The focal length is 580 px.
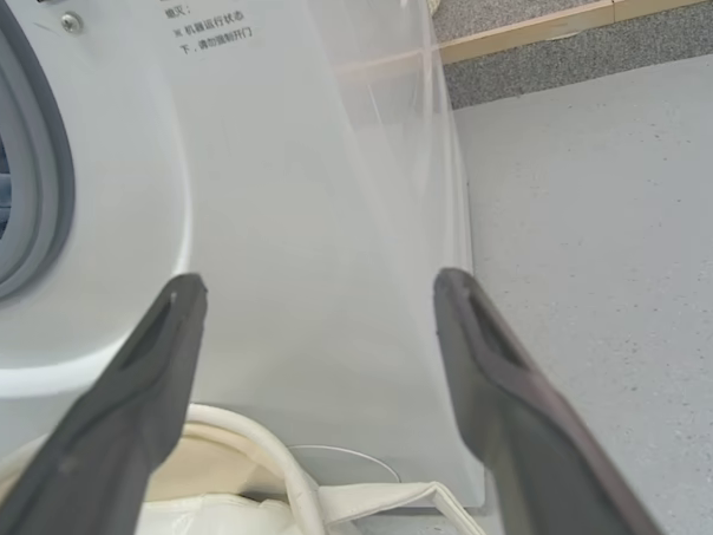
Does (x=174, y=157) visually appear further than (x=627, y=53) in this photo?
No

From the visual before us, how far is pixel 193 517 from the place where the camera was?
45.5 centimetres

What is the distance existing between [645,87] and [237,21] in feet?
2.607

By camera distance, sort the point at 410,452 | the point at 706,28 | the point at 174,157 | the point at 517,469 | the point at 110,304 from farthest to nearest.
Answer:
the point at 706,28
the point at 410,452
the point at 110,304
the point at 174,157
the point at 517,469

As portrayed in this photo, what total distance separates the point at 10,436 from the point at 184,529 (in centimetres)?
17.3

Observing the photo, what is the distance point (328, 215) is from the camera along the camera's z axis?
0.269m

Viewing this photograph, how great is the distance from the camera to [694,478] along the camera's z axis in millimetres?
492

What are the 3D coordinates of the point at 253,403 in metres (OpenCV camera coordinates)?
(-0.071, 0.091, 0.400)

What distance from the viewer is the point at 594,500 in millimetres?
71

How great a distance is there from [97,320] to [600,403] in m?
0.436

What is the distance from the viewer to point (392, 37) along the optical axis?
0.351 meters

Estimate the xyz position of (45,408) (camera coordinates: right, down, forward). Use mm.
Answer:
(-236, 107, 437)

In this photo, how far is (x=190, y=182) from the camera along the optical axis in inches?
10.33

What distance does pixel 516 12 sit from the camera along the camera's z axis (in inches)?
33.48

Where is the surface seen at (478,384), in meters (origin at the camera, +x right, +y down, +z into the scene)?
(0.017, 0.017, 0.088)

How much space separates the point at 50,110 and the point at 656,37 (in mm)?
844

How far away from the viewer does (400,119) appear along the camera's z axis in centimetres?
34.8

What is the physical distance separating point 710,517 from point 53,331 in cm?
50.1

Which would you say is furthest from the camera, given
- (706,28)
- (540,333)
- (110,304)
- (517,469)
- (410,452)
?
(706,28)

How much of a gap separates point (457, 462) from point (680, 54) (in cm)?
72.5

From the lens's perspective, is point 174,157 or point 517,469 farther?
point 174,157

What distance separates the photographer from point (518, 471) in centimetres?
7.8

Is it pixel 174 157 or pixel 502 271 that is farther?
pixel 502 271
